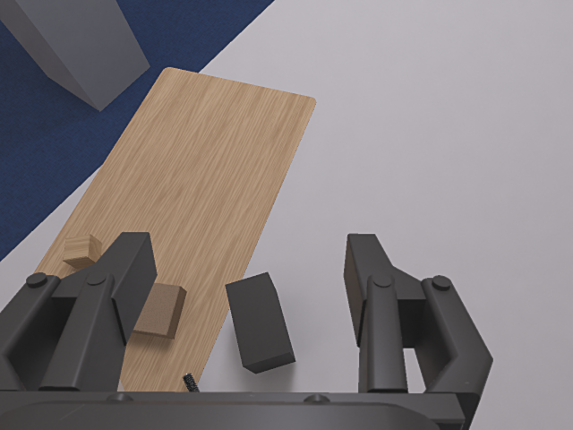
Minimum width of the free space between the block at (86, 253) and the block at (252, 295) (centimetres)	17.4 cm
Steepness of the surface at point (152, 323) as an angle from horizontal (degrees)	0°
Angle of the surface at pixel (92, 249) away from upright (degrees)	1°
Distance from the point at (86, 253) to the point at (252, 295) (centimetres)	21.0 cm
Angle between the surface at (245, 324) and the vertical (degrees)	90°
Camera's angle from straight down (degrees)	27°
